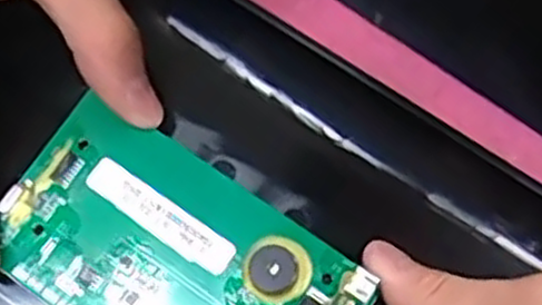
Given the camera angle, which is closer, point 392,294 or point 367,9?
point 392,294

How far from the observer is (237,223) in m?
0.244

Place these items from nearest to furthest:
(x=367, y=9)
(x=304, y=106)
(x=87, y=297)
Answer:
(x=87, y=297)
(x=304, y=106)
(x=367, y=9)

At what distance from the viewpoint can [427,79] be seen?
270mm

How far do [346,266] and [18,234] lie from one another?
0.317 feet

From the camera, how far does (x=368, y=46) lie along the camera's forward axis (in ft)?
0.896

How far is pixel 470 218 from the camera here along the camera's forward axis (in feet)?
0.821

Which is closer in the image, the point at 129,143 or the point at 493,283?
the point at 493,283

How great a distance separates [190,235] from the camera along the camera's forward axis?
24.3cm

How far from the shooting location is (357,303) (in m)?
0.227

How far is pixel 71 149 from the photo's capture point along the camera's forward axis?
25.3 centimetres

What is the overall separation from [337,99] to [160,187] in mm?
62

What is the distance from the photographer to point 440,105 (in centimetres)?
26.7

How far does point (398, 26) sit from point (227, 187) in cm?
24.2

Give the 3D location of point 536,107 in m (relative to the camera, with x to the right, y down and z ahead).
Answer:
(0.135, -0.023, 0.424)

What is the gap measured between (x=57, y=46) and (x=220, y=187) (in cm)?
7.7

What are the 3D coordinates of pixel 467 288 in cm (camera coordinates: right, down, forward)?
(5.2, 3.6, 21.6)

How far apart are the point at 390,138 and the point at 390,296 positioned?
5.5 cm

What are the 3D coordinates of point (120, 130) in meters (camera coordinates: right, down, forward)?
(-0.045, -0.006, 0.255)

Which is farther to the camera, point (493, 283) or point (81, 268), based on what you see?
point (81, 268)

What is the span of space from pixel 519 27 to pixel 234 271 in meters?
0.261

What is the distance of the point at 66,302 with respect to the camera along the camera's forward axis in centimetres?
24.2

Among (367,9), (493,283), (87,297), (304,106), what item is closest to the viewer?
(493,283)
